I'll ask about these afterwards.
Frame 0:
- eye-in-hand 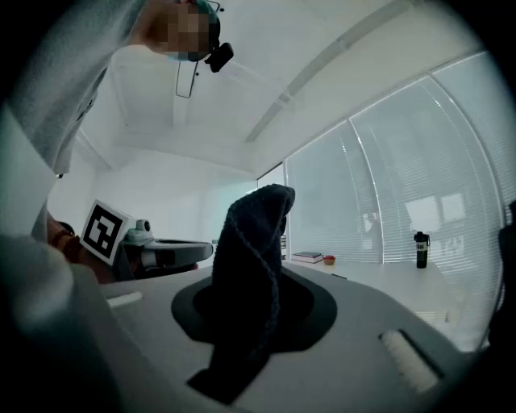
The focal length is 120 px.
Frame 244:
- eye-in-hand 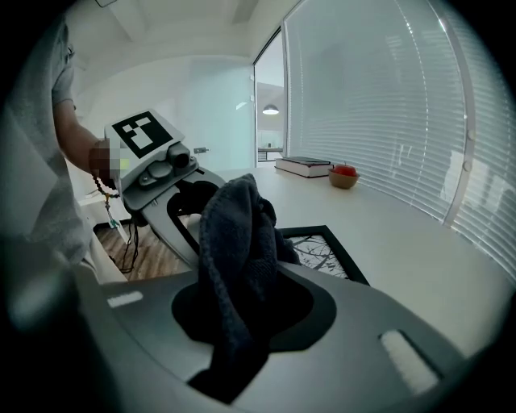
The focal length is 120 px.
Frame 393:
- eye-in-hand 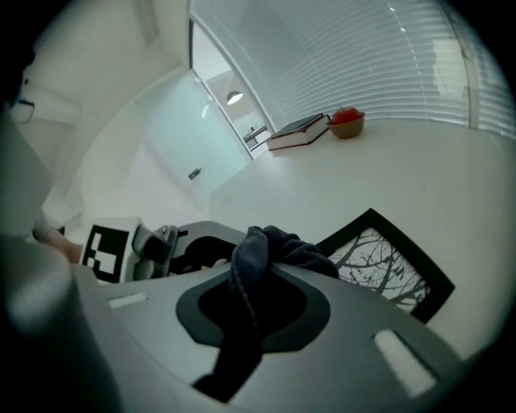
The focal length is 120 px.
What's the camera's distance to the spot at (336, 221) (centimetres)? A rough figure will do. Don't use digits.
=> fourteen centimetres
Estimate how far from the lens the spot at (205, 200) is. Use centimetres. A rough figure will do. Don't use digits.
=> one hundred seventy-three centimetres
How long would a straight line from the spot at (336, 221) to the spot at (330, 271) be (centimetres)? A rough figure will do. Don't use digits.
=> seven centimetres
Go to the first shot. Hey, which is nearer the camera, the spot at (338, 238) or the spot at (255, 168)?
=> the spot at (338, 238)
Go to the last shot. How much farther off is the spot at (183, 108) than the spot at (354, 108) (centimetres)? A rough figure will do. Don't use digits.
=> one hundred one centimetres
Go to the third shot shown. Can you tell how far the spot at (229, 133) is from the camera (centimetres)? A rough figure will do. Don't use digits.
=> one hundred fifty-eight centimetres
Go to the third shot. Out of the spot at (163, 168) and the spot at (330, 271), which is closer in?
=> the spot at (330, 271)
